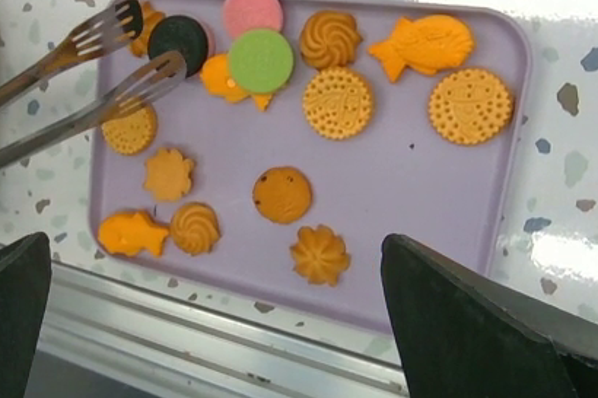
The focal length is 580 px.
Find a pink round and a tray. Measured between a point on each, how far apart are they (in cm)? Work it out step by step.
Pink round: at (248, 9), depth ~ 39.4 cm
Tray: at (394, 178), depth ~ 38.3 cm
Gap in the image plane ~ 15.1 cm
Depth gap = 39.4 - 38.3 = 1.1 cm
Straight-line distance = sqrt(gap in the image plane**2 + depth gap**2) = sqrt(15.1**2 + 1.1**2) = 15.1 cm
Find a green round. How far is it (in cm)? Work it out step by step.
Location: (261, 60)
Edges: (228, 61), (293, 61)
Apparent size = 293 - 228 = 65 px
Physical size ~ 4.5 cm
Depth = focal length * physical size / apparent size = 580 * 4.5 / 65 = 40.2 cm
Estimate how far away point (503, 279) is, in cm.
36.6
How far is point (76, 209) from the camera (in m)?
0.503
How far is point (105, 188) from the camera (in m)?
0.482
